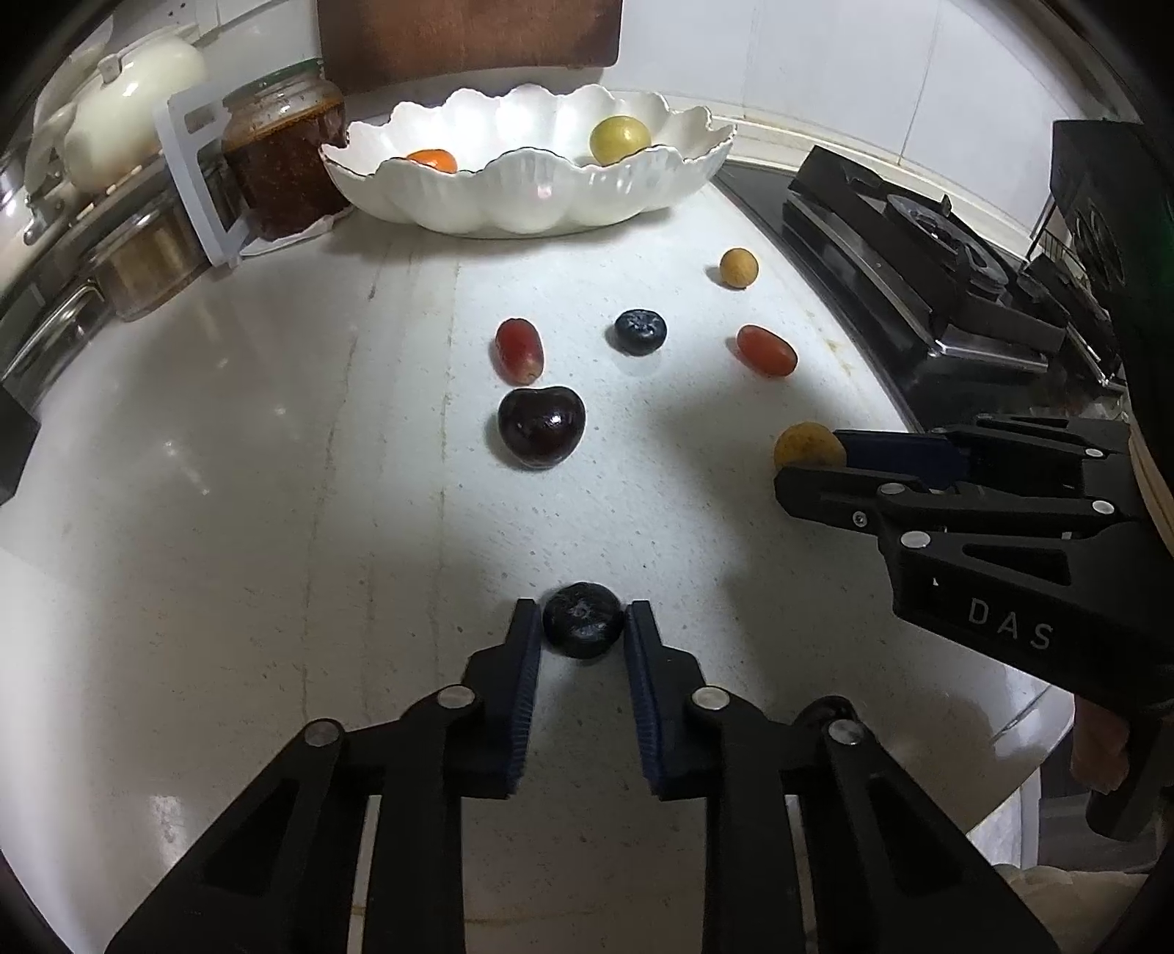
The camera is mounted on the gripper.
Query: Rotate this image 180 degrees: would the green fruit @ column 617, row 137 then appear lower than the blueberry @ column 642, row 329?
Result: yes
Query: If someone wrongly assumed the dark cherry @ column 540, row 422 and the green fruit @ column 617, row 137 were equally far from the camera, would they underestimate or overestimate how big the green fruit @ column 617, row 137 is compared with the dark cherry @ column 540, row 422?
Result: underestimate
